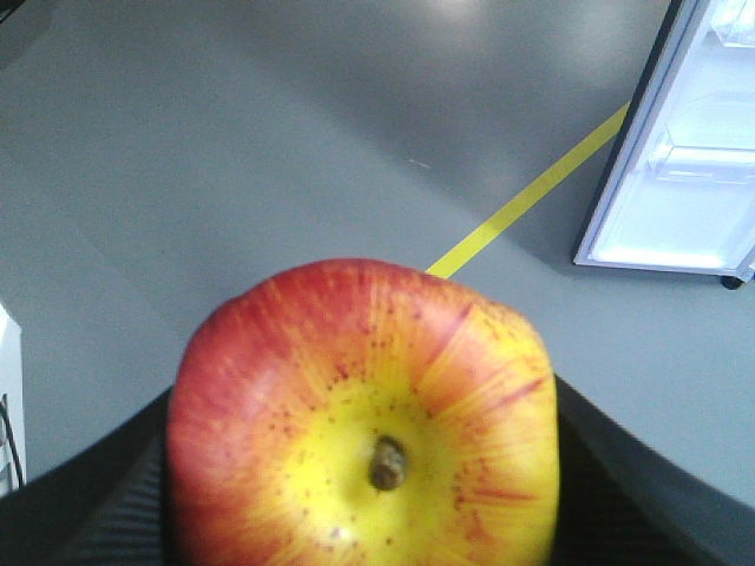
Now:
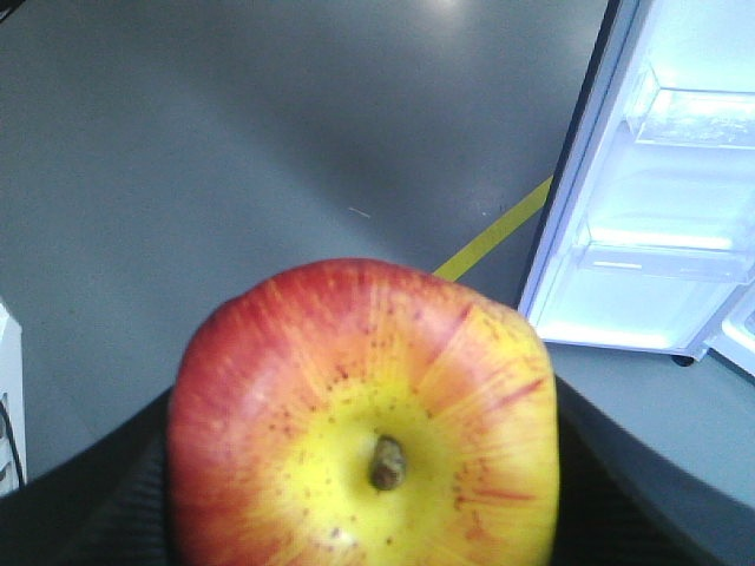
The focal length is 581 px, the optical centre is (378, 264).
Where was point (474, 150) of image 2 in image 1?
[523, 106]
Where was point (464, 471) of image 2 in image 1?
moved
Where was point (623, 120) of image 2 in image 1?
[710, 31]
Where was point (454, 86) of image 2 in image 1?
[498, 51]
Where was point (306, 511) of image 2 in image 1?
moved
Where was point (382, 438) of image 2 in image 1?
moved
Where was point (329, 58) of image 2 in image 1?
[377, 27]
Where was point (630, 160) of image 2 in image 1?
[709, 73]
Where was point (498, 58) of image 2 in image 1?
[537, 25]
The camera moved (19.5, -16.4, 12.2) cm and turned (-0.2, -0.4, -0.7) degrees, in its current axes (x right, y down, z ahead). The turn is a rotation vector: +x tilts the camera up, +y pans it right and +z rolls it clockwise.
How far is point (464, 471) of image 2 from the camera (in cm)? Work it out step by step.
Match in image 1: it moved, so can't triangulate
Depth by eye: about 9.0 cm
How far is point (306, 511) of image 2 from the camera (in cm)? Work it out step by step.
Match in image 1: it moved, so can't triangulate
Depth by eye: about 8.8 cm
